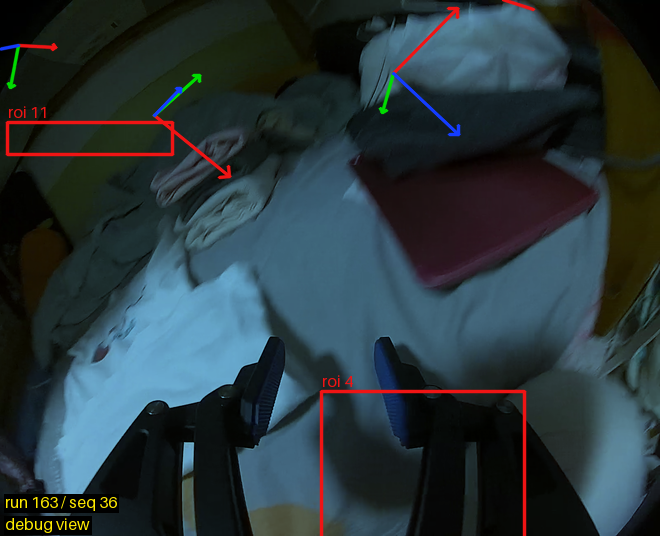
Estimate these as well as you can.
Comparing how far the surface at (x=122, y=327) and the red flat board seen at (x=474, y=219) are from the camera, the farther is the surface at (x=122, y=327).
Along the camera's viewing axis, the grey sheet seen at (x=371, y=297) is 16 cm out.
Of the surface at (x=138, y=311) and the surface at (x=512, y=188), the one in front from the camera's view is the surface at (x=512, y=188).
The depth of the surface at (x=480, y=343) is 11 cm.
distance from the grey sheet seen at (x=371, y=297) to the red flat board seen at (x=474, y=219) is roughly 9 cm
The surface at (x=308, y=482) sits 10 cm from the camera.
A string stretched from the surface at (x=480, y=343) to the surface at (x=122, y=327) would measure 45 cm.
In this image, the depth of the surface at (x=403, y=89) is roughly 25 cm.
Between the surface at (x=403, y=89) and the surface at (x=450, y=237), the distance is 24 cm.
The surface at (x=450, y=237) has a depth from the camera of 15 cm.
